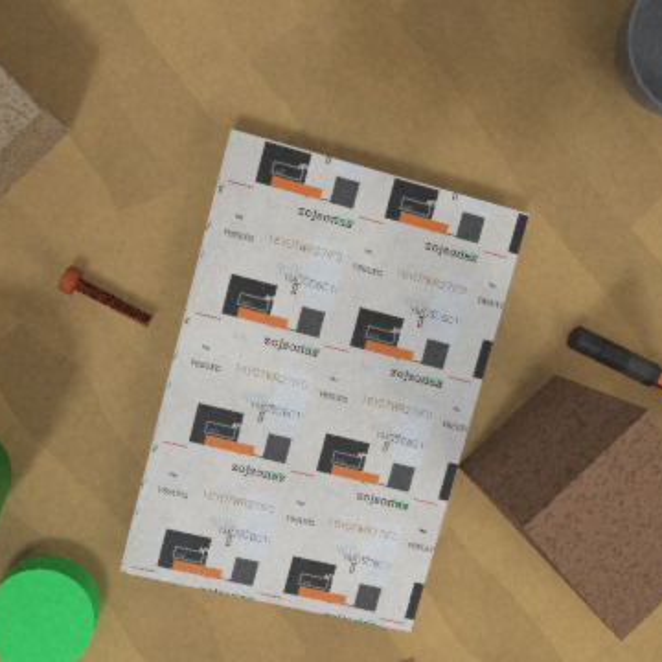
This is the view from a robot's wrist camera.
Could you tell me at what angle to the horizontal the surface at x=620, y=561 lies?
33°.
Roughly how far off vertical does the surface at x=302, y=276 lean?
90°.
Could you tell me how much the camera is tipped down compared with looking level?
80°.
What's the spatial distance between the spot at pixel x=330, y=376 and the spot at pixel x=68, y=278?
11cm.
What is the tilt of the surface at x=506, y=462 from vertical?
0°.
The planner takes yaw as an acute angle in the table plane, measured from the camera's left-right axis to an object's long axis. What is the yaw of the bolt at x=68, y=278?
29°.
